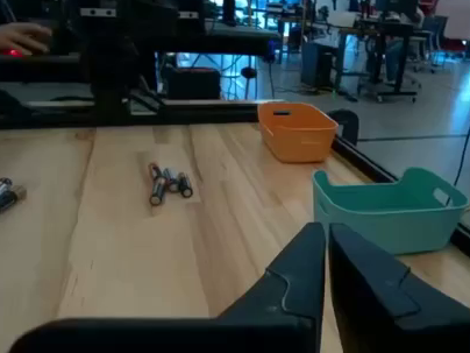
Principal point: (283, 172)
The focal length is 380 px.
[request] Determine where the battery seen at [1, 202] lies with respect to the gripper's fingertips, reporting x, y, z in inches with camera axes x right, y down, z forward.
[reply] (-12.4, 0.4, 11.6)
